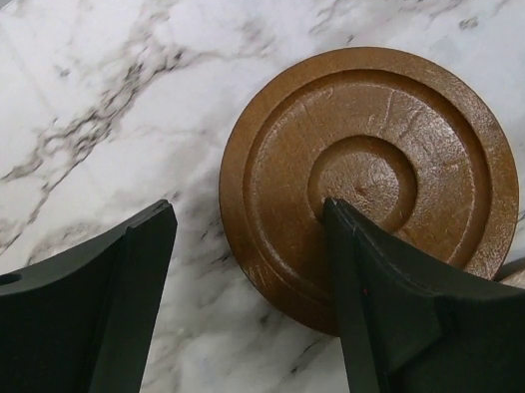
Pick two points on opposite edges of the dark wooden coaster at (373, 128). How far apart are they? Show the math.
Physical size ≈ 10.9 cm
Edges: (225, 230), (502, 131)
Size in pixels = sqrt((502 - 225)^2 + (230 - 131)^2) = 294 px
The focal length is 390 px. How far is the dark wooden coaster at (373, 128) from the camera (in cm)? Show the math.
Distance from the camera = focal length * physical size / size in pixels = 390 * 10.9 / 294 = 14.5 cm
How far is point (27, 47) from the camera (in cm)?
18.3
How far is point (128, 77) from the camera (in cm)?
17.5
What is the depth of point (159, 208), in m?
0.13
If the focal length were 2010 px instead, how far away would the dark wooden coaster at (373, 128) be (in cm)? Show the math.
Distance from the camera = focal length * physical size / size in pixels = 2010 * 10.9 / 294 = 74.5 cm
